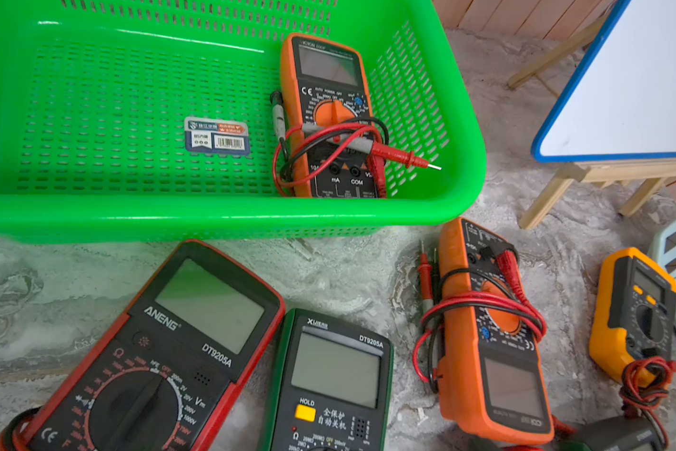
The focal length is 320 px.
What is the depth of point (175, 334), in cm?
19.4
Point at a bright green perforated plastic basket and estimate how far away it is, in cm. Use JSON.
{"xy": [35, 86], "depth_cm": 25.3}
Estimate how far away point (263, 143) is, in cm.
29.7
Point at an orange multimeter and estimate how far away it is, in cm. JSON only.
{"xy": [324, 82], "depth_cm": 28.4}
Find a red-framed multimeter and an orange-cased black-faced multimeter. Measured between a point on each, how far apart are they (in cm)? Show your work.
Red-framed multimeter: at (156, 386), depth ≈ 18.0 cm
Orange-cased black-faced multimeter: at (635, 298), depth ≈ 32.6 cm
Gap across the image ≈ 41.7 cm
Depth gap = 32.6 − 18.0 = 14.6 cm
Distance = √(gap across the image² + depth gap²) = √(41.7² + 14.6²) = 44.2 cm
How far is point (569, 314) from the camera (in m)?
0.336
